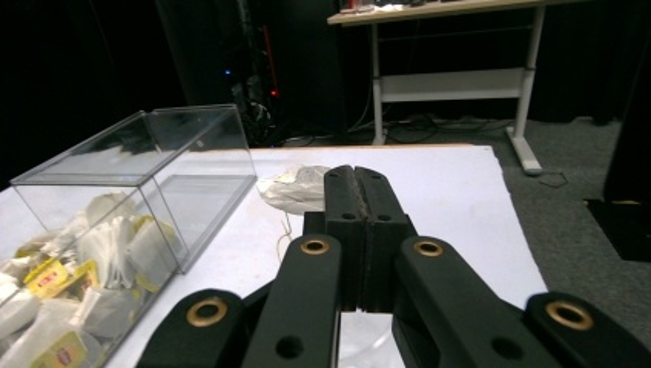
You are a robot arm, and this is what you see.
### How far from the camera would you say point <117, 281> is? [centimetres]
About 27.5 centimetres from the camera.

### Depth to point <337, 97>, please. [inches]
67.7 inches, roughly.

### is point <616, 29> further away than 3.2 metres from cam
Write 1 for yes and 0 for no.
0

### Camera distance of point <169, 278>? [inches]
13.0 inches or so.

